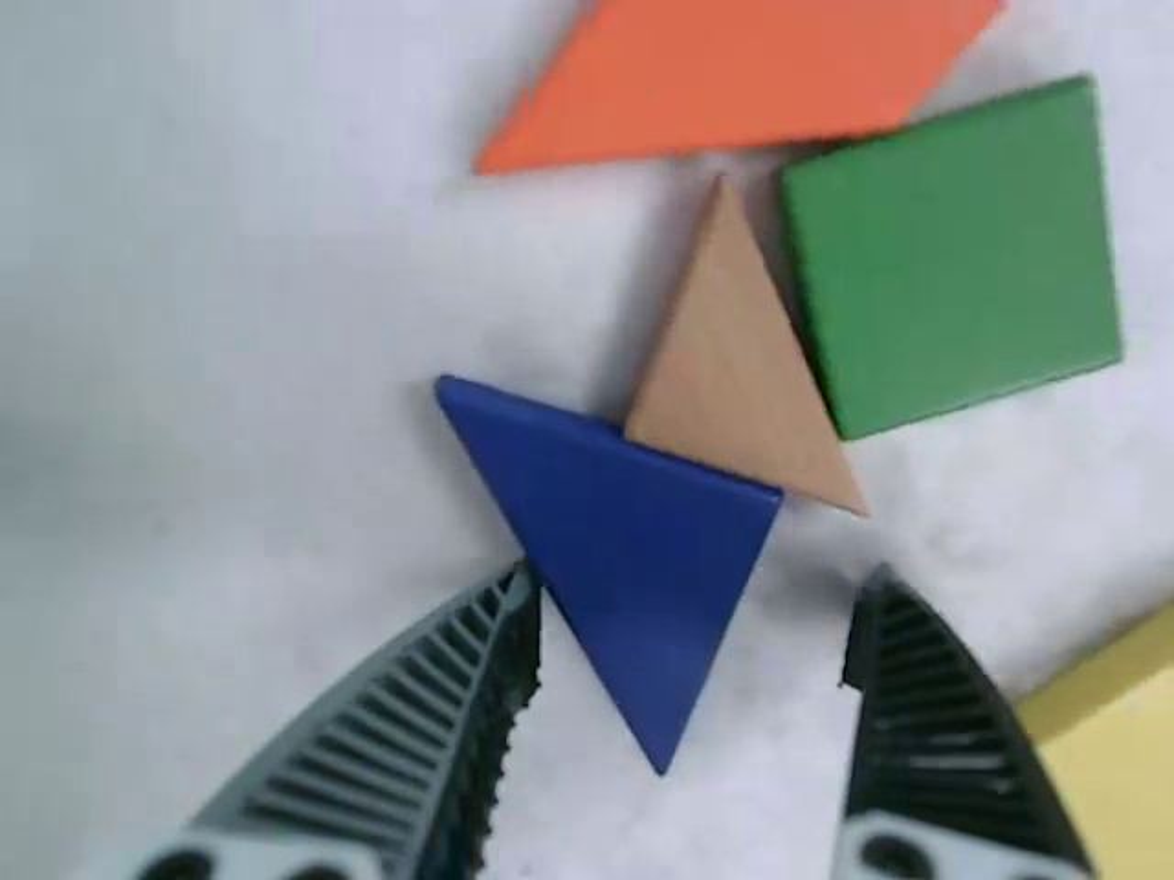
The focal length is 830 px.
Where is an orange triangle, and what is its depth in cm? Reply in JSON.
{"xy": [653, 77], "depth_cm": 9.0}
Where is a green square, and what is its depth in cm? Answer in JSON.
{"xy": [951, 237], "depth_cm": 9.3}
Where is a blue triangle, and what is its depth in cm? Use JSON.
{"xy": [642, 539], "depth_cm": 11.1}
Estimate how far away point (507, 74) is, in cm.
10.3
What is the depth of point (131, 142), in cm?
10.9
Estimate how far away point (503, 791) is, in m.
0.131
